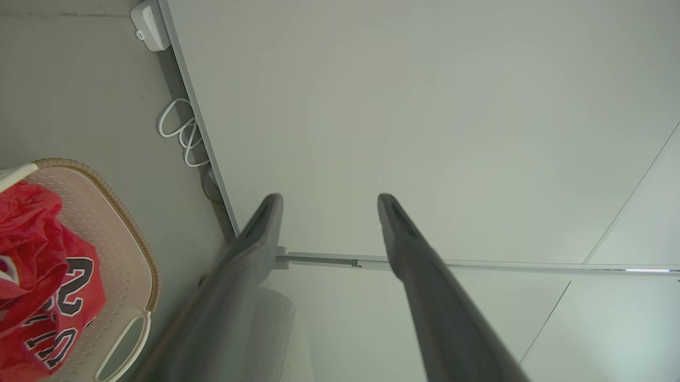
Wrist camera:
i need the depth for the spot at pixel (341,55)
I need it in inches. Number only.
22.1
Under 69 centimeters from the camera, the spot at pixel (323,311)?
No.
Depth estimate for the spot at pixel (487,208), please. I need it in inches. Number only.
29.4
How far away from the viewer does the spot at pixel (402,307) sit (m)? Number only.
1.037
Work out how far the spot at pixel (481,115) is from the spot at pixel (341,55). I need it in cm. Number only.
35.2
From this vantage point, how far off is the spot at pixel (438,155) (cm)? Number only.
67.1
